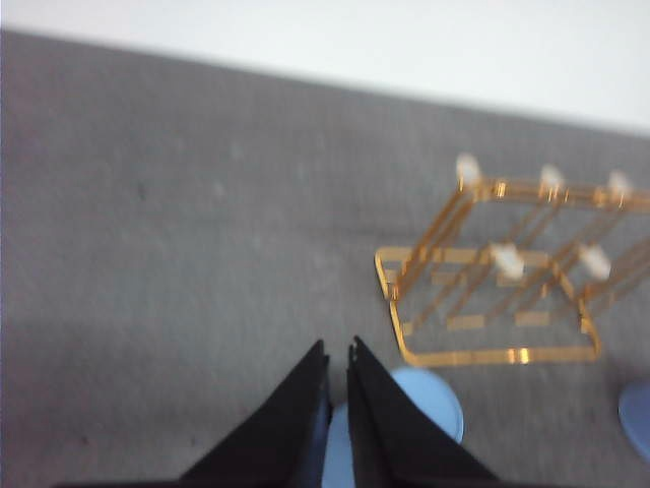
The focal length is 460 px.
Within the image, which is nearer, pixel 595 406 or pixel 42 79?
pixel 595 406

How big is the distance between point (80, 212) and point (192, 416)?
227mm

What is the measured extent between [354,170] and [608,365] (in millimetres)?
360

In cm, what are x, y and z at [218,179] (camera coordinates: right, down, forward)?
(-13.4, -7.2, 51.8)

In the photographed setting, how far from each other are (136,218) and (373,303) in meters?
0.25

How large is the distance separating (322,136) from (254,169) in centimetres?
12.1

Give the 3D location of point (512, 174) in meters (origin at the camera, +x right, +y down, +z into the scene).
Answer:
(0.255, -0.101, 0.679)

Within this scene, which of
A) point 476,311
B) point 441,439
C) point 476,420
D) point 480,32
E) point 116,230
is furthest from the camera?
point 480,32

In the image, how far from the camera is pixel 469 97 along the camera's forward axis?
763mm

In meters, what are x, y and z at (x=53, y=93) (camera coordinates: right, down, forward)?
(-0.329, -0.174, 0.536)

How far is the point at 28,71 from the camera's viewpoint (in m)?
0.55

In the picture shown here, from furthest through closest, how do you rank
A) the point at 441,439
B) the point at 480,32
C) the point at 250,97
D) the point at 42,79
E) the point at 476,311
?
the point at 480,32 → the point at 250,97 → the point at 42,79 → the point at 476,311 → the point at 441,439

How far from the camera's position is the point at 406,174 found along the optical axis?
613mm

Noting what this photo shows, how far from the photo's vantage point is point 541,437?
0.42 metres

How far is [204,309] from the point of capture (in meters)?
0.41

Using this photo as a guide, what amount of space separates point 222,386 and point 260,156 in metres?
0.29

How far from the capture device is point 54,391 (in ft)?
1.11

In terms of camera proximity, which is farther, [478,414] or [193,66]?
[193,66]

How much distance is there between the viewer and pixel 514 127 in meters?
0.77

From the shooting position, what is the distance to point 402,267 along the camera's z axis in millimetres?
506

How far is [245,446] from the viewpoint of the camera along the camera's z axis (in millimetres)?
77

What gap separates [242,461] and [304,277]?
0.39 m

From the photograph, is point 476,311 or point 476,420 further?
point 476,311
